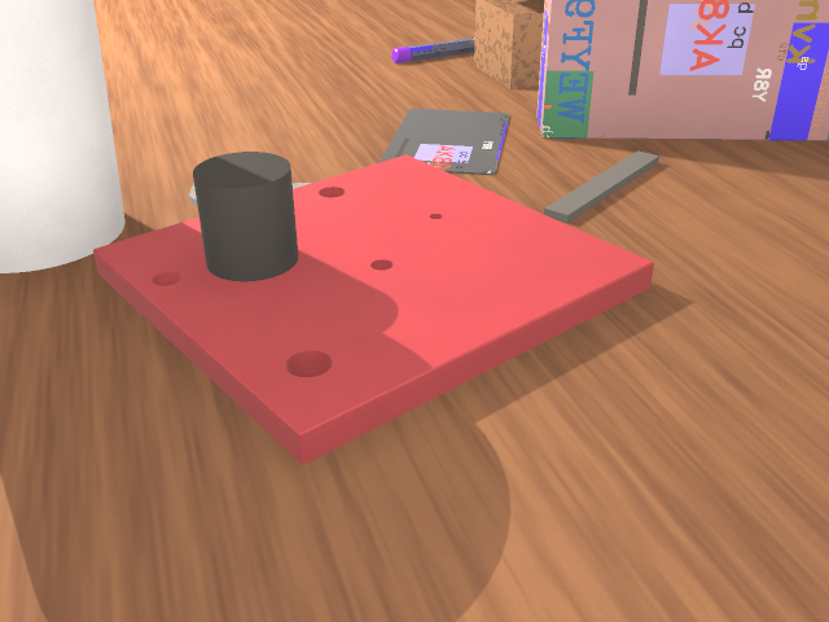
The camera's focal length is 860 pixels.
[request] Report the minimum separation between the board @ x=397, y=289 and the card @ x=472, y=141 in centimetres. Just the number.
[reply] 0.6
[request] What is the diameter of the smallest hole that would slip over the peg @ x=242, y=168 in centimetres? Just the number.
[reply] 3.1
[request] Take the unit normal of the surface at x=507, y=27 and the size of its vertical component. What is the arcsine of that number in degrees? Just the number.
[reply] 0
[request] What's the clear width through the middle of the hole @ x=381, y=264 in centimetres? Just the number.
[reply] 0.8
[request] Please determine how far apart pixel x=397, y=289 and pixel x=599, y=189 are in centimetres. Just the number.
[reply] 12.6
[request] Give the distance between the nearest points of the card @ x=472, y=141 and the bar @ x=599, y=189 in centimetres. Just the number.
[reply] 4.1
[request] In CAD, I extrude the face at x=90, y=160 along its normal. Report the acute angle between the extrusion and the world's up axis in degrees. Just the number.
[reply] 87
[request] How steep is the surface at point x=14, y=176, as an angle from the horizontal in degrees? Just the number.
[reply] 87
